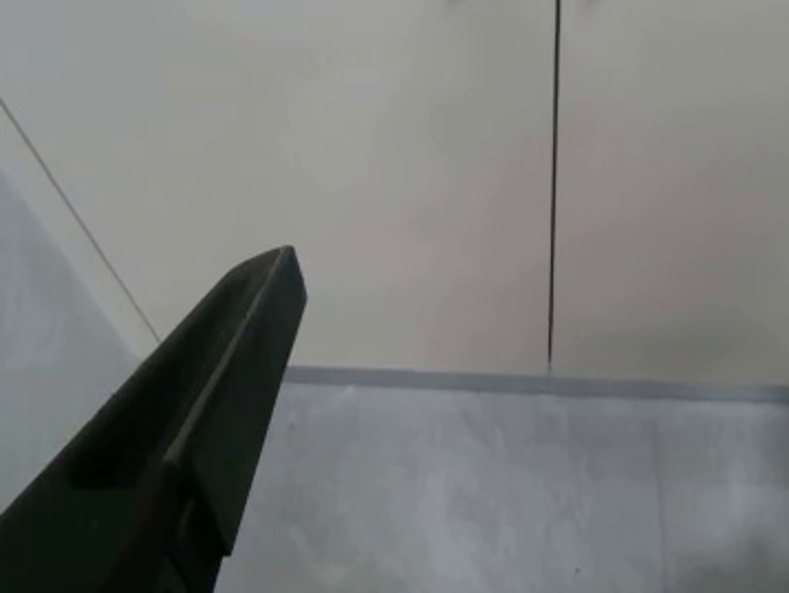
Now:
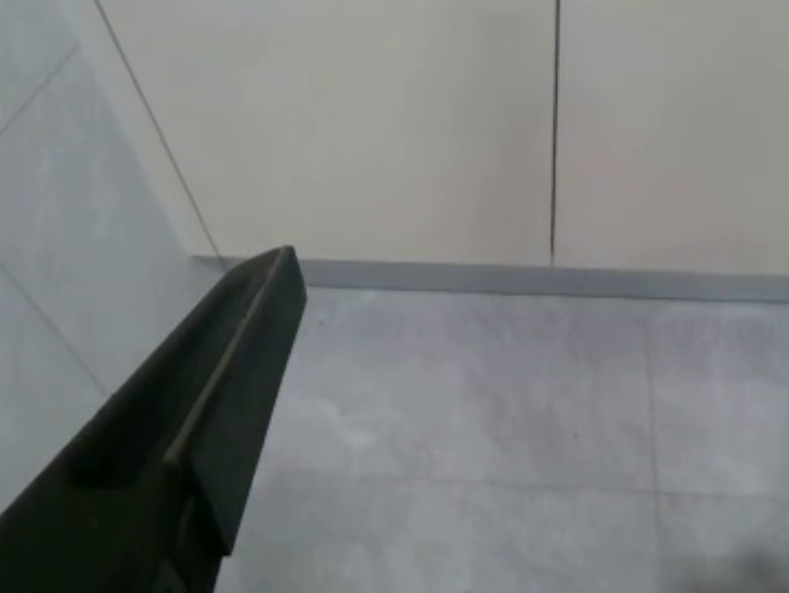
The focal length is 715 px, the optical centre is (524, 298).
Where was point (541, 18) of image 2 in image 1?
[537, 128]
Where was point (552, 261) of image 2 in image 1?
[549, 370]
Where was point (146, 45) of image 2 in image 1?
[66, 150]
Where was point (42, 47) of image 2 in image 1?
out of view
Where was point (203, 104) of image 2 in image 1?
[140, 212]
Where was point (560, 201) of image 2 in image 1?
[561, 315]
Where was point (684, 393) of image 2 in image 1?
[700, 517]
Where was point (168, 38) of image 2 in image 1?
[91, 144]
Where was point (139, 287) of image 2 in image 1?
[73, 413]
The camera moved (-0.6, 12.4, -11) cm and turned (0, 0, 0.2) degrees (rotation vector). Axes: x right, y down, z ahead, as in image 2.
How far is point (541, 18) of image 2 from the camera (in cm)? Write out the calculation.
In image 1: (537, 128)
Lens distortion: small
Without the rotation = (537, 128) rotated by (0, 0, -0.2) degrees = (536, 128)
Shift in y = 128 - 18 = 110 px
Pixels from centre = 128 - 298 = -170 px
Depth = (focal length * move down - pixels from centre * move ahead) / shift = (715 * 12.4 - (-170) * (-11)) / 110 = (8866 - 1870) / 110 = 6996 / 110 = 63.6 cm
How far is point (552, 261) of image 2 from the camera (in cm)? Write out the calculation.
In image 1: (549, 370)
Lens distortion: small
Without the rotation = (549, 370) rotated by (0, 0, -0.2) degrees = (549, 370)
Shift in y = 370 - 261 = 109 px
Pixels from centre = 370 - 298 = 72 px
Depth = (focal length * move down - pixels from centre * move ahead) / shift = (715 * 12.4 - 72 * (-11)) / 109 = (8866 - (-792)) / 109 = 9658 / 109 = 88.6 cm
